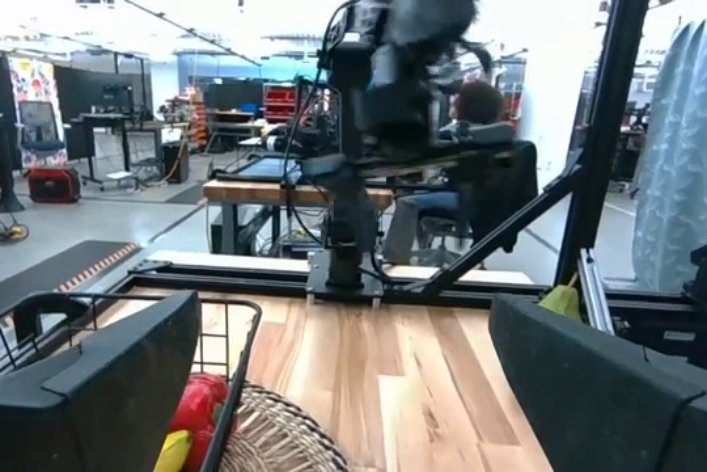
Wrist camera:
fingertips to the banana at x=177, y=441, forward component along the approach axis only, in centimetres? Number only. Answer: 15.3
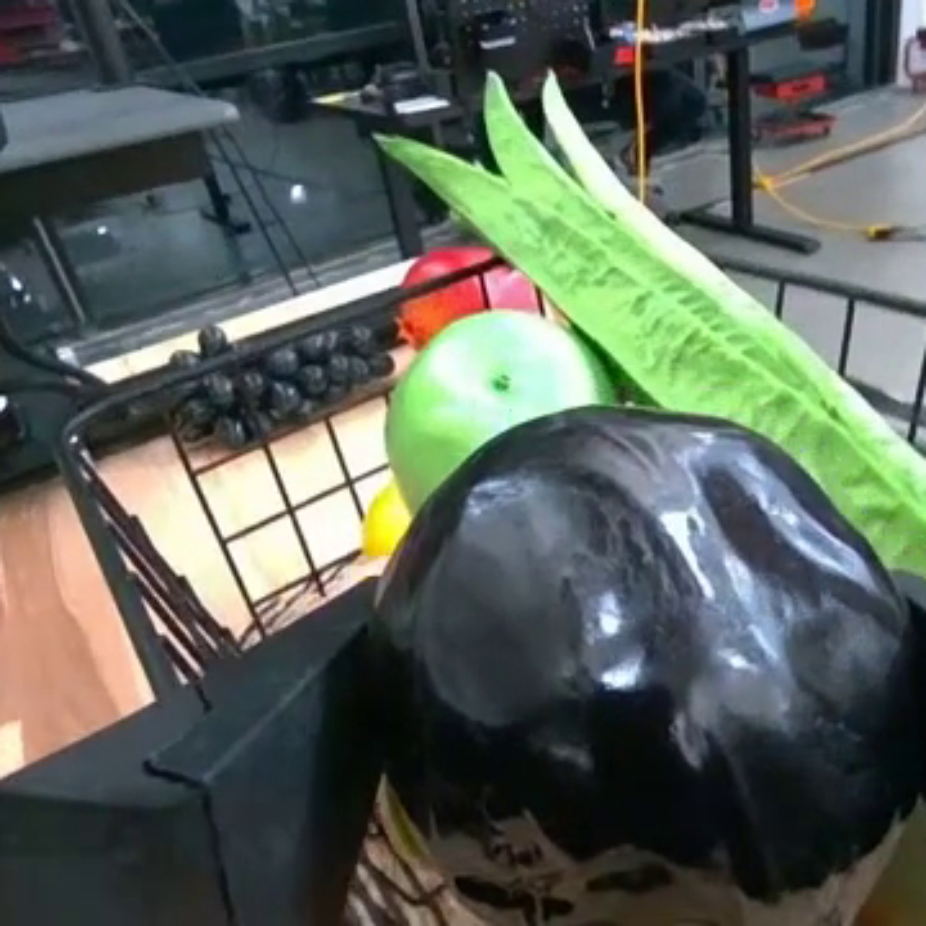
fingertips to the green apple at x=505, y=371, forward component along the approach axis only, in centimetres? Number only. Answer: 13.9
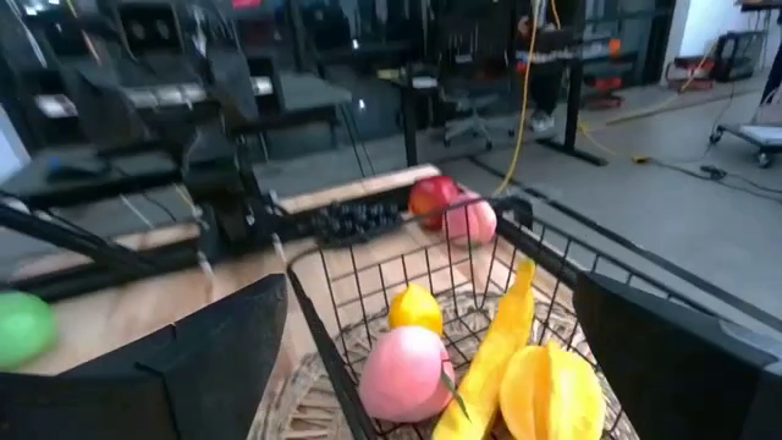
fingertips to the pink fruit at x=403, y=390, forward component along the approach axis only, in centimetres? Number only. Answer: 12.8
